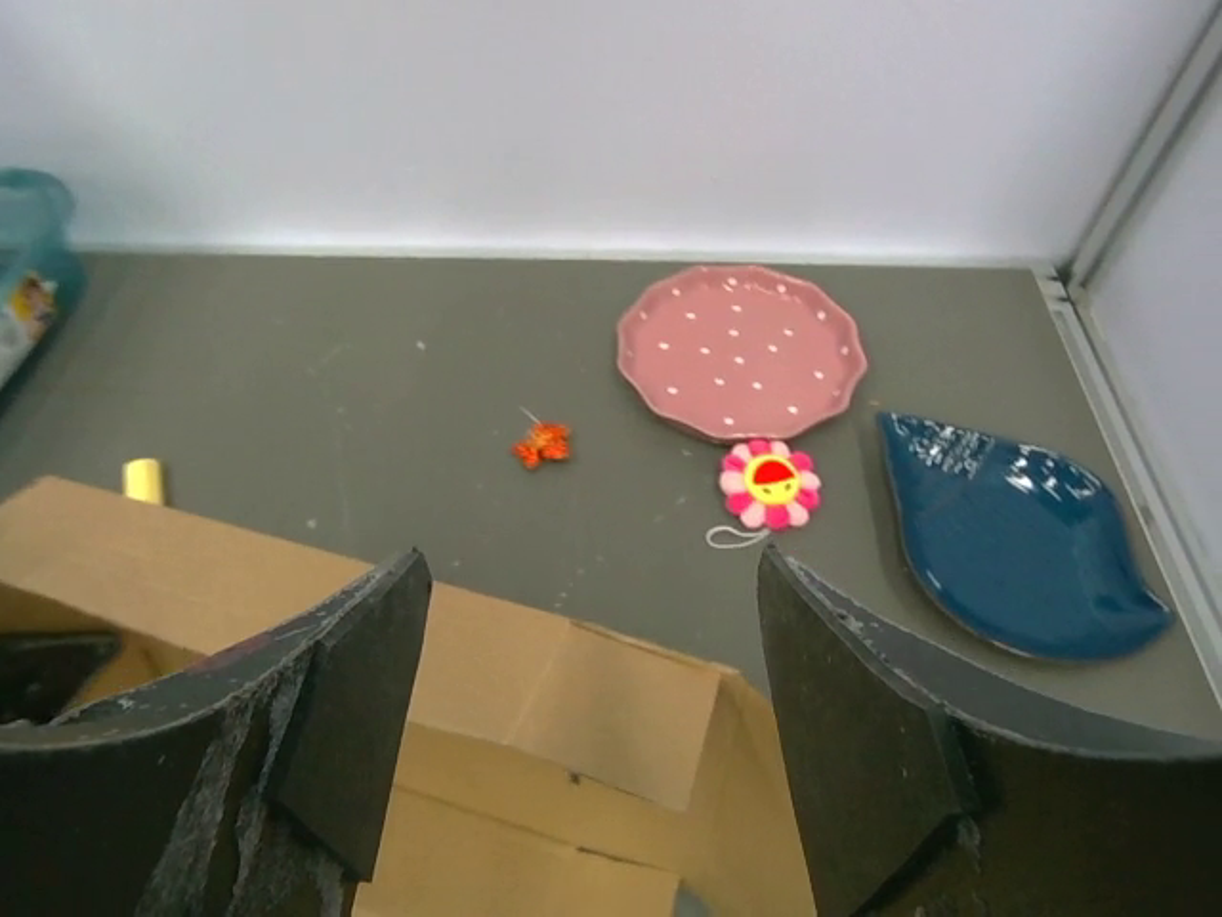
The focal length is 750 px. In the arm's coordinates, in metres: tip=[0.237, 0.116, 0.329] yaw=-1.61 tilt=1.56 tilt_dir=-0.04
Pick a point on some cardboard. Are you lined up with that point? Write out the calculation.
Cardboard: pixel (596, 734)
Going straight down, the gripper lands at: (609, 741)
Error right in the image: about -0.003 m
Error up in the image: about 0.003 m
Image right, in the arm's axes = (cos(yaw), sin(yaw)) = (cos(-1.61), sin(-1.61)) = (-0.039, -0.999)
Image up, in the arm's axes = (-sin(yaw), cos(yaw)) = (0.999, -0.039)
Move = error right * image right + error up * image up = -0.003 * (-0.039, -0.999) + 0.003 * (0.999, -0.039) = (0.003, 0.003) m
Goal = tip + move = (0.237, 0.116) + (0.003, 0.003) = (0.240, 0.119) m
Length of the move = sqrt(0.003^2 + 0.003^2) = 0.004 m
Lined up (within 0.02 m)? 0.004 < 0.02, so yes
